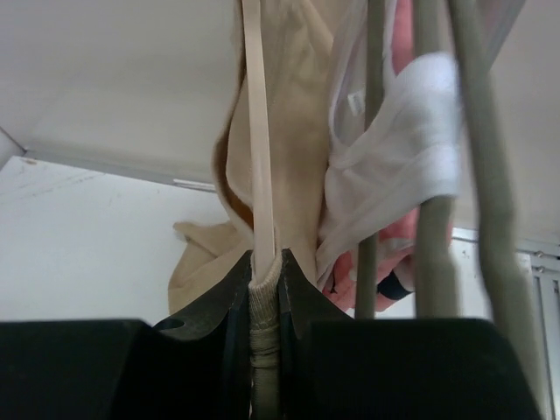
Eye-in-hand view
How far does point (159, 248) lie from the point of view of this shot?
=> around 0.653 metres
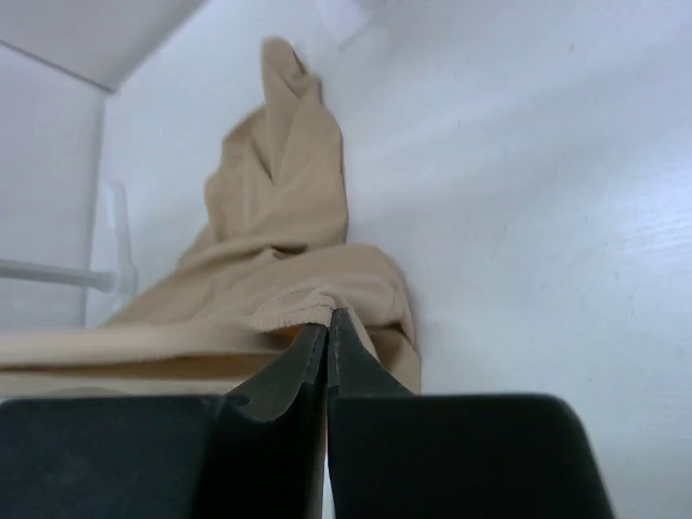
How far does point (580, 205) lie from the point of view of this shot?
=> around 0.264 metres
